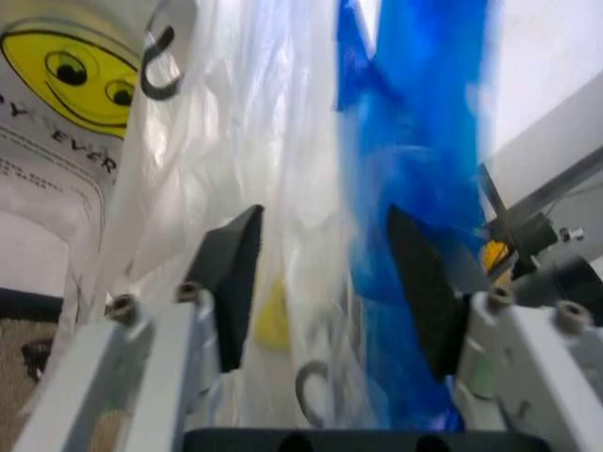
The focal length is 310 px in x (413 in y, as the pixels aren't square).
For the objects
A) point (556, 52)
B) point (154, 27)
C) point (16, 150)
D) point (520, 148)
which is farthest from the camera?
point (520, 148)

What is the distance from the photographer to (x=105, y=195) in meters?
0.293

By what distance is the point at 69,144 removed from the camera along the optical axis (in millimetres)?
262

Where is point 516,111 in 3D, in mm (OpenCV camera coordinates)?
(311, -124, 434)

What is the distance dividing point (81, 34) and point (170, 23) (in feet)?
0.199

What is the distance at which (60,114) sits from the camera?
24.4 centimetres

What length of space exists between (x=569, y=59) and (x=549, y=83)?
0.087ft

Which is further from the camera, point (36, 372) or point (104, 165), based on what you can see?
point (36, 372)

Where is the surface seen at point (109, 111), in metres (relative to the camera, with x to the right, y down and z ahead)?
(-0.155, -0.071, 0.248)

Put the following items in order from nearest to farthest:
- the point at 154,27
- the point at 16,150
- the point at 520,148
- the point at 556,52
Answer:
the point at 154,27 → the point at 16,150 → the point at 556,52 → the point at 520,148

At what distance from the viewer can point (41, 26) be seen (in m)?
0.201

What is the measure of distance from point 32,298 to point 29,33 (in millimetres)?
323

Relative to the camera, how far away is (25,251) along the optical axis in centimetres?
35.1

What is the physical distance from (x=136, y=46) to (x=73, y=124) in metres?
0.081

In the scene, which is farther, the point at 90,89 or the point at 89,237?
the point at 89,237

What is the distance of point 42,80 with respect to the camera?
224 millimetres

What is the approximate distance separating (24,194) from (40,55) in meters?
0.137

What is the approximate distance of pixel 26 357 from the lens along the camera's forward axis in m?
0.417

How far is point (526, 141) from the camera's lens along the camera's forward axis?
468 millimetres

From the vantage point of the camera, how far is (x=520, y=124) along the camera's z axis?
45.8 cm

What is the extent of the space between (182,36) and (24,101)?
0.132m

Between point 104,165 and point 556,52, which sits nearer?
point 104,165

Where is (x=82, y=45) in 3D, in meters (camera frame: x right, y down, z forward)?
(-0.154, -0.096, 0.215)
